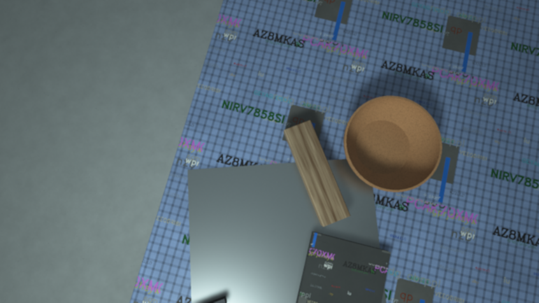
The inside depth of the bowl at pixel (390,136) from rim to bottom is 0.039 m.
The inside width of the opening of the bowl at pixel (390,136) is 0.140 m.
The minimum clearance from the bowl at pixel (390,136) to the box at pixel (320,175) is 0.028 m.
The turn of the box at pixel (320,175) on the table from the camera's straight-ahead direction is 23°.
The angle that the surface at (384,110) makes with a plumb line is 43°.
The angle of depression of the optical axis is 82°.
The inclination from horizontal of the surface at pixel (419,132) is 48°.
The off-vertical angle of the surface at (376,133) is 90°.
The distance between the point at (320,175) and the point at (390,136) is 0.136 m.
